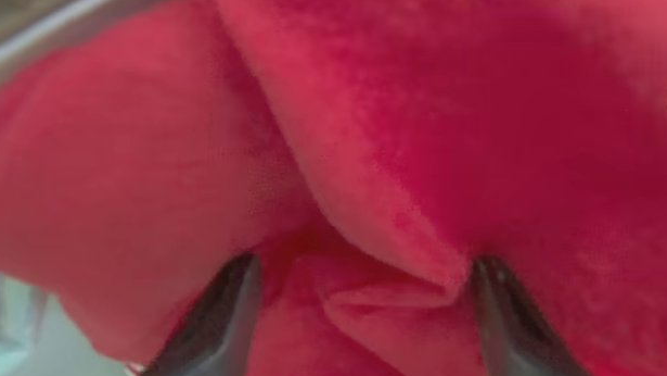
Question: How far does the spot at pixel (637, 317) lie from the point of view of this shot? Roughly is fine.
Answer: Approx. 10 centimetres.

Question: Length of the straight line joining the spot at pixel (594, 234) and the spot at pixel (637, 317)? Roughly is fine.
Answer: Approx. 2 centimetres.

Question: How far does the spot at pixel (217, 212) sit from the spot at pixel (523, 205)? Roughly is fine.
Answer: Approx. 6 centimetres.

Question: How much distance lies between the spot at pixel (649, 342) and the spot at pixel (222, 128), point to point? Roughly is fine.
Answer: Approx. 9 centimetres.

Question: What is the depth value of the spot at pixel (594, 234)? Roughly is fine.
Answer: Approx. 10 centimetres.

